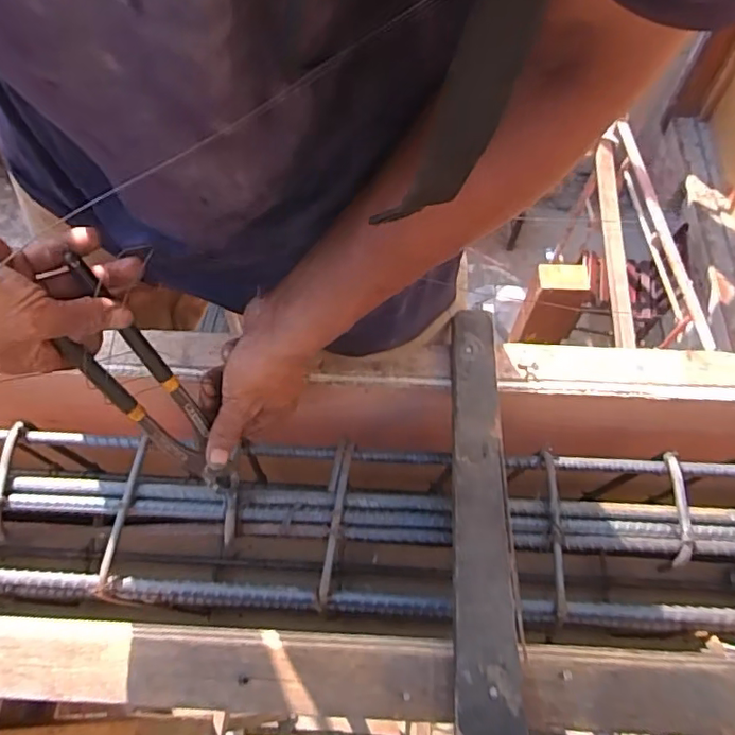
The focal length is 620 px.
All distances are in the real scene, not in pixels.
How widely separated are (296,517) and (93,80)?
15.22 inches

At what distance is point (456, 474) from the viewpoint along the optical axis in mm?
482

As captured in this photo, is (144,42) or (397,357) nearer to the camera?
(144,42)

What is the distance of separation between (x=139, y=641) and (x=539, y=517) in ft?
1.083

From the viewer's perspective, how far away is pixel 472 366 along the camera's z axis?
520 millimetres

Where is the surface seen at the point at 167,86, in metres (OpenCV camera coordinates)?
(-0.069, -0.097, 0.211)

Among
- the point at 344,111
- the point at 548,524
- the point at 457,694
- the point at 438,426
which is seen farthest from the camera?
the point at 438,426

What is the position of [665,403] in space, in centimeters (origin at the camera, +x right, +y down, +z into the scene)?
(27.0, 3.2, 56.7)

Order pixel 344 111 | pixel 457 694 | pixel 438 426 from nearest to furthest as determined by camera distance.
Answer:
pixel 344 111 → pixel 457 694 → pixel 438 426

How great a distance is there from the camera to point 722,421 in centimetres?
54.4

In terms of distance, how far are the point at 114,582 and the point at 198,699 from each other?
0.414ft

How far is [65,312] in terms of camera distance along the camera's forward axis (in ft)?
1.230

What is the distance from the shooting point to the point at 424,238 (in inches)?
14.05

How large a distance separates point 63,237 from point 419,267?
231 millimetres

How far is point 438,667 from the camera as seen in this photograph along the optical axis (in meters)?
0.446

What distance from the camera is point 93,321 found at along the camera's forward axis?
0.390 meters

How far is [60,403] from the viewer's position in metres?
0.633

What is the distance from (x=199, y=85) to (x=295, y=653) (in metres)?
0.388

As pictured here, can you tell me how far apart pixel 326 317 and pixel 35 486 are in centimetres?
32.2

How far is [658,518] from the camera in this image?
52.7 cm

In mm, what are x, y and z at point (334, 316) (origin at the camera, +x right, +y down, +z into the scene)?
(-22, -33, 402)

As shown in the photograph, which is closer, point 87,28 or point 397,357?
point 87,28

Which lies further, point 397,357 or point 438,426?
point 438,426
